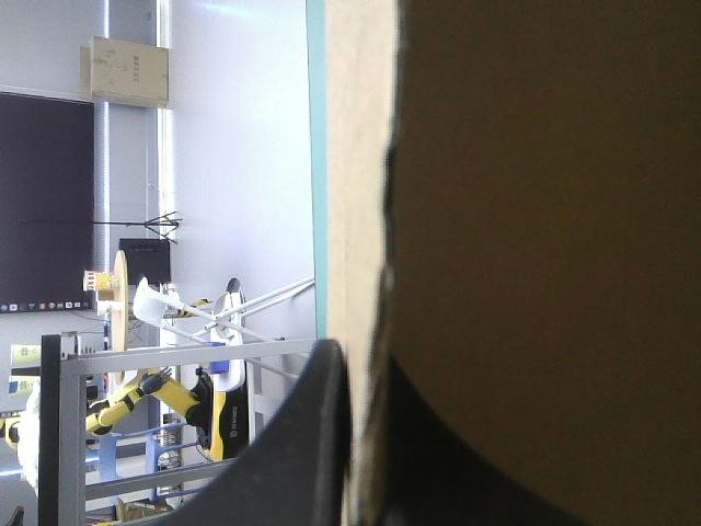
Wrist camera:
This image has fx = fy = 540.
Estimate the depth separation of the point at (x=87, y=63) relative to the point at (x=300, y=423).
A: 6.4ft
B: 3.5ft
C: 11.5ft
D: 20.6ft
C
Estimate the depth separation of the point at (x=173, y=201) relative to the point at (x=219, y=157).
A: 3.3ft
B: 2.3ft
B
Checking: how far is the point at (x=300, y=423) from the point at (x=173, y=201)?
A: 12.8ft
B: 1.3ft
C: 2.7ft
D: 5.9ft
A
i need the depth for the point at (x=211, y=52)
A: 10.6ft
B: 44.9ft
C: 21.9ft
A
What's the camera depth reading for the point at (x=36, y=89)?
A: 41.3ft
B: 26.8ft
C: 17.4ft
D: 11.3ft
D
